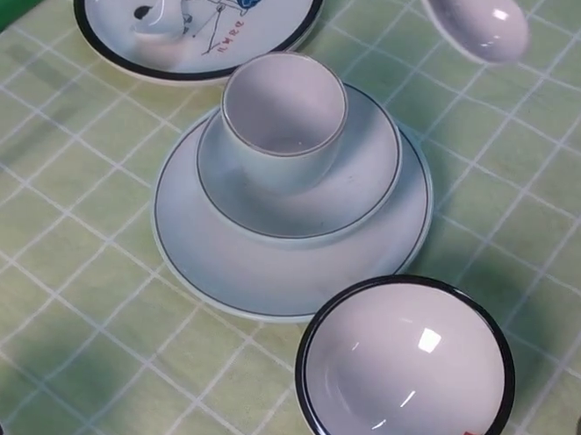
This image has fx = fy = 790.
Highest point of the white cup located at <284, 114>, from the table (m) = 0.090
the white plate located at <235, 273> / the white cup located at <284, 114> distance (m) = 0.101
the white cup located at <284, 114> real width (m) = 0.068
